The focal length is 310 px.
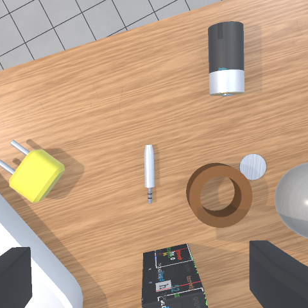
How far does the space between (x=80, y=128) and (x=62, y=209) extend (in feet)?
0.228

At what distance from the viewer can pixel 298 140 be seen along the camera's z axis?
254 mm

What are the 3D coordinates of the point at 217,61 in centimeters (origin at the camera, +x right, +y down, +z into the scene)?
(4.6, -6.8, 22.5)

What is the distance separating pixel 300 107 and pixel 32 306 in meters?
0.278

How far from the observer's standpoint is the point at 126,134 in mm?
251

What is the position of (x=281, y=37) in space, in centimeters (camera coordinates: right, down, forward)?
(10.1, -9.3, 24.7)

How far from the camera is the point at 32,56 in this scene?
0.244 m

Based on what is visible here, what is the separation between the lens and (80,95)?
247 mm

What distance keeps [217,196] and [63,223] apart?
0.429 feet

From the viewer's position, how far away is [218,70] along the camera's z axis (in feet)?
0.739

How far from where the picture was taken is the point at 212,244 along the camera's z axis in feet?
0.853

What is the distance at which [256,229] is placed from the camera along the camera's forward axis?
26.0cm

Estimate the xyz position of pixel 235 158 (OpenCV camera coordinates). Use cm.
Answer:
(6.7, 0.4, 25.4)

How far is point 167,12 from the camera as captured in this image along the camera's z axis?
0.799 ft

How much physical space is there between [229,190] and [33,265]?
0.541ft

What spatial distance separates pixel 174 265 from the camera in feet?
0.734
